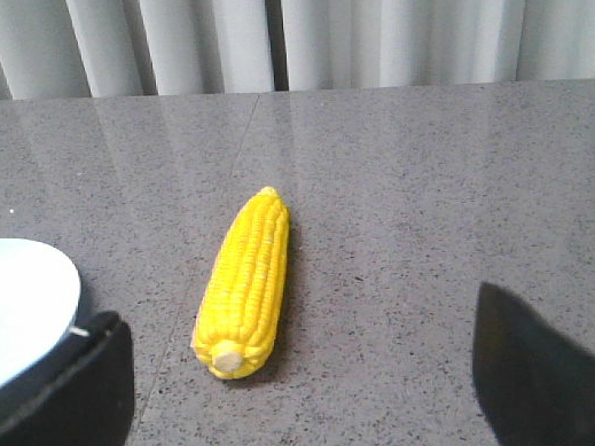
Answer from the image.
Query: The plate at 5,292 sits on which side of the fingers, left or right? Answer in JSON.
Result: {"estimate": "left"}
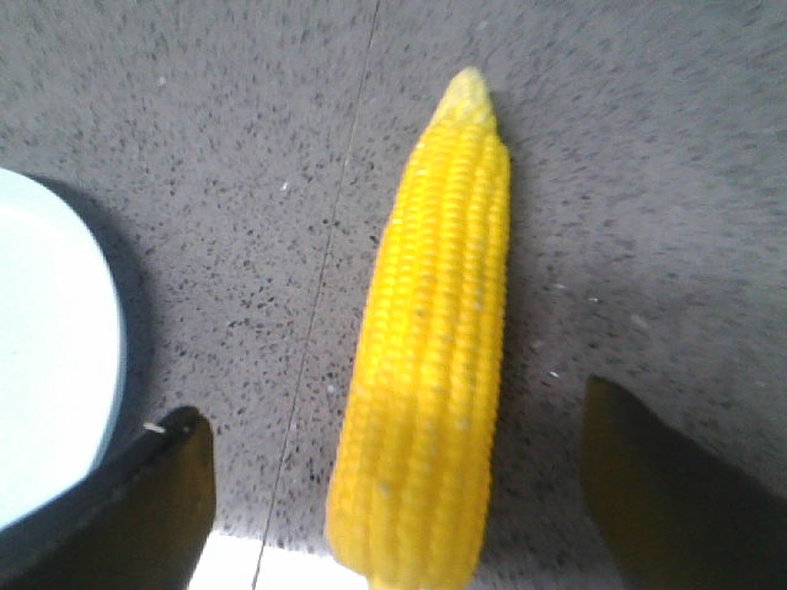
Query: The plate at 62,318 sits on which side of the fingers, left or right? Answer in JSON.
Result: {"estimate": "left"}
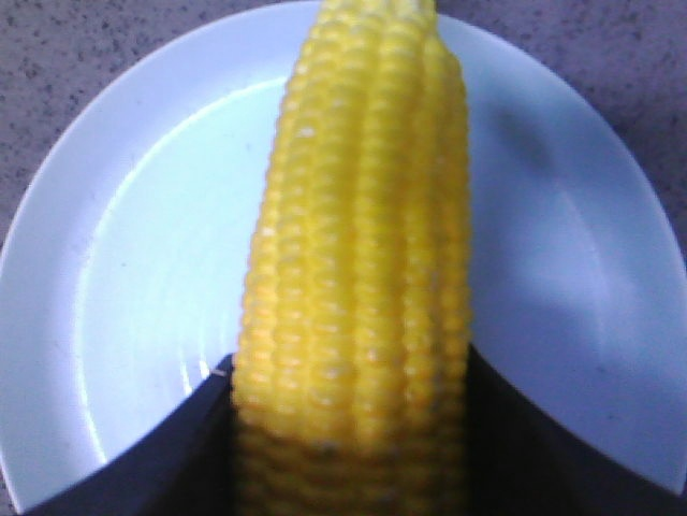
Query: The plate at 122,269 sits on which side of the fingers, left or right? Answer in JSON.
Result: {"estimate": "left"}
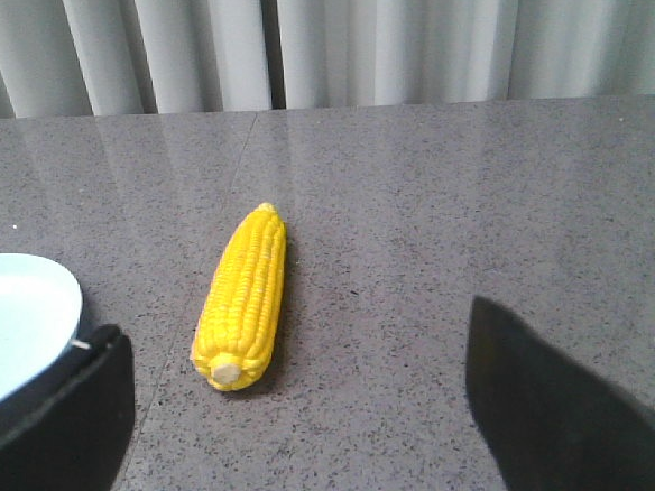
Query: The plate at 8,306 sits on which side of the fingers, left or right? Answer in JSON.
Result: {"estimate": "left"}
